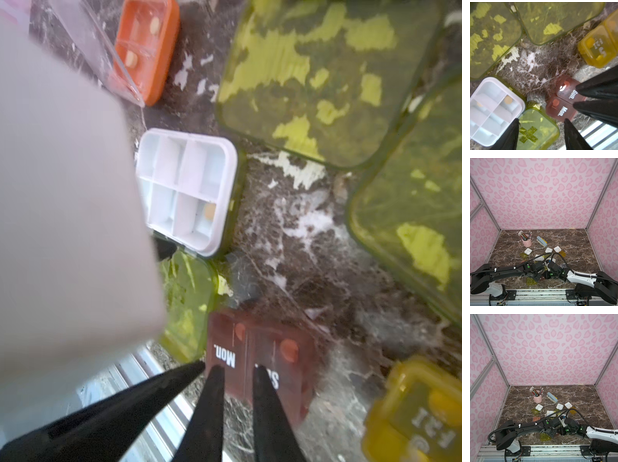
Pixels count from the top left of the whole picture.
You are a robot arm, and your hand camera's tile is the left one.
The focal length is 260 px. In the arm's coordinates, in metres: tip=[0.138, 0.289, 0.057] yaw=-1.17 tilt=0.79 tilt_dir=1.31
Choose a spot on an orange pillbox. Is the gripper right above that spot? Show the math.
Orange pillbox: pixel (148, 44)
Spot straight below the gripper: (277, 350)
Error right in the picture ~ -0.112 m
Error up in the picture ~ 0.178 m
Picture right, in the arm's axes = (cos(yaw), sin(yaw)) = (cos(-1.17), sin(-1.17)) = (0.390, -0.921)
Picture up, in the arm's axes = (-sin(yaw), cos(yaw)) = (0.921, 0.390)
Move = error right * picture right + error up * picture up = -0.112 * (0.390, -0.921) + 0.178 * (0.921, 0.390) = (0.120, 0.173) m
New position = tip + move = (0.138, 0.289) + (0.120, 0.173) = (0.258, 0.462) m
Length of the move = sqrt(0.120**2 + 0.173**2) = 0.211 m
Lined up (within 0.02 m)? 0.211 >= 0.02, so no
